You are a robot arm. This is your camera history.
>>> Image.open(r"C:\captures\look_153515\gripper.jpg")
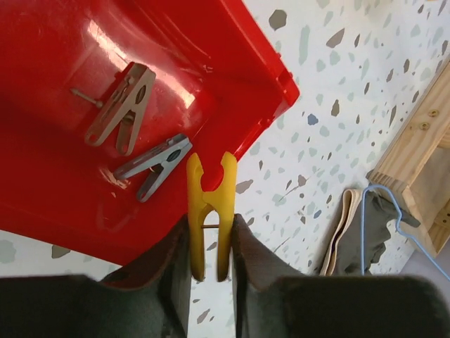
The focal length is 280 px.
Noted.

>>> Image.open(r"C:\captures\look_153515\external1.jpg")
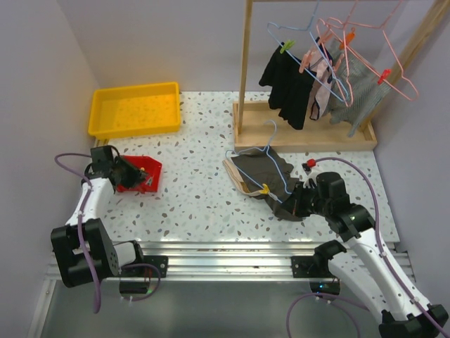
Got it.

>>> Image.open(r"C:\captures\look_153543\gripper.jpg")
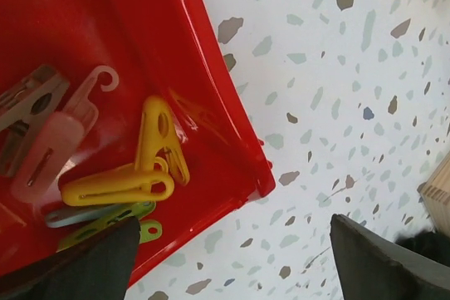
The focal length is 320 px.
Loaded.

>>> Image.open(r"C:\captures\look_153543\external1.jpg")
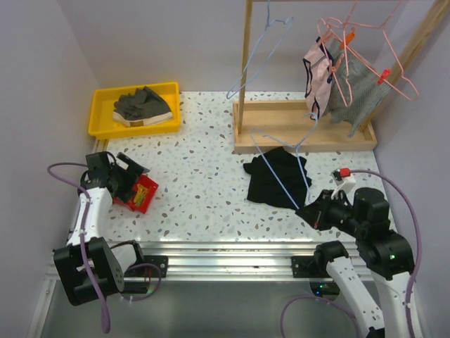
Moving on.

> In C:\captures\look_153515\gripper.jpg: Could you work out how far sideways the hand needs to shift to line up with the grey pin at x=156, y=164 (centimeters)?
4.1 left
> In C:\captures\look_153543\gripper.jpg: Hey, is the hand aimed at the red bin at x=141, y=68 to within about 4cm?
nope
